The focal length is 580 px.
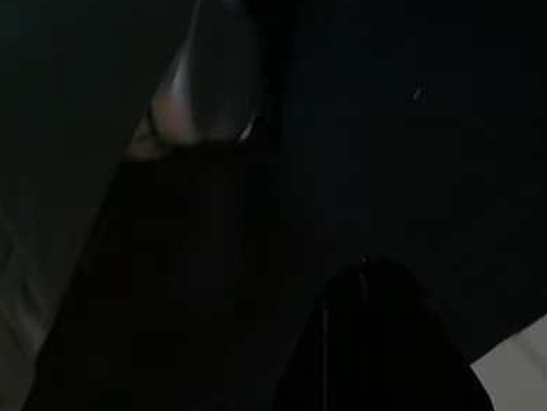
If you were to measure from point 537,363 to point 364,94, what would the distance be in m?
0.370

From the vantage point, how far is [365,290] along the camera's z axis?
0.088 metres

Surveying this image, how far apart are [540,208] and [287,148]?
271 mm

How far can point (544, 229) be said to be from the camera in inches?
22.92

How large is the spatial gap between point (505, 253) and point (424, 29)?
0.250 metres

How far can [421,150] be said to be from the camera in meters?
0.586

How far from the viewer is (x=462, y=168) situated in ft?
1.909

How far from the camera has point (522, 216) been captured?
58.2 centimetres

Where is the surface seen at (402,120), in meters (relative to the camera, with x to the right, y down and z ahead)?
(0.134, -0.088, 0.584)

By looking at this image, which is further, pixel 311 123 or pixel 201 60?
pixel 311 123

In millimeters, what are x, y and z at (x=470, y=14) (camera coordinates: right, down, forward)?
(194, -188, 546)

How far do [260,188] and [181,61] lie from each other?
375 mm

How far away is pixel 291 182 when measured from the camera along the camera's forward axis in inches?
24.65

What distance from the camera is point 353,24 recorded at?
57.3cm

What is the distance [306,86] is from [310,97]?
0.013 m

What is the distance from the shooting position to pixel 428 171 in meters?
0.590

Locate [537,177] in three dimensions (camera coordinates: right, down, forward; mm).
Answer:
(269, -29, 568)

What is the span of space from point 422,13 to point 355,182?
18.5 cm

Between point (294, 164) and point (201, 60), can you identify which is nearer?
point (201, 60)

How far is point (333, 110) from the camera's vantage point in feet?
1.962
